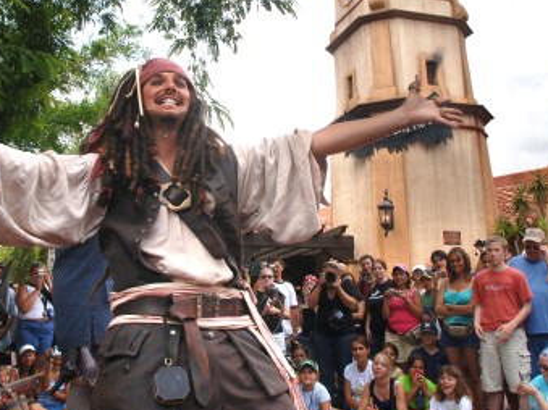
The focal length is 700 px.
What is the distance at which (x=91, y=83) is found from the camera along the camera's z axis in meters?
20.3

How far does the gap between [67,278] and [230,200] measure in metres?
1.93

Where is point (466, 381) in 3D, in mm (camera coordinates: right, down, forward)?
(1909, 1750, 6937)

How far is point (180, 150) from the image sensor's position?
234cm

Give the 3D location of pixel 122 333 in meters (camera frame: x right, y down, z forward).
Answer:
(-0.44, 0.37, 2.05)

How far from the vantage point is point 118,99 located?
2.44 m

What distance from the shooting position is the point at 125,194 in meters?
2.26

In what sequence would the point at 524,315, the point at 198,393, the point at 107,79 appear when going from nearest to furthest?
the point at 198,393, the point at 524,315, the point at 107,79

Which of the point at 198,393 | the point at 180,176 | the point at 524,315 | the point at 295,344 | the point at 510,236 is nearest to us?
the point at 198,393

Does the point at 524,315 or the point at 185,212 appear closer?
the point at 185,212

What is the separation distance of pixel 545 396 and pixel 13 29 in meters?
6.24

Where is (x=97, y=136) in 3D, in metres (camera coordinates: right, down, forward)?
(-0.60, -0.24, 2.41)

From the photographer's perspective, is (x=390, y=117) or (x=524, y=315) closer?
(x=390, y=117)

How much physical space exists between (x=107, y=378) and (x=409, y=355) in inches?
220

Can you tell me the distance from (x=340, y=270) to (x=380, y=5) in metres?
13.2

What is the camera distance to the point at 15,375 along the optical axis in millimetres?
8345

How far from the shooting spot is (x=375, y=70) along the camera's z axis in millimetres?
19229

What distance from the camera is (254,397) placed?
1995 mm

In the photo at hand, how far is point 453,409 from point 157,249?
4.60 meters

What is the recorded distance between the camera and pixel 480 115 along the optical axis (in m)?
19.4

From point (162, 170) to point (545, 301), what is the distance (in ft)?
16.7

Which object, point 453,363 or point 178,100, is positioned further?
point 453,363

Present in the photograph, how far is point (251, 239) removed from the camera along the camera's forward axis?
293cm
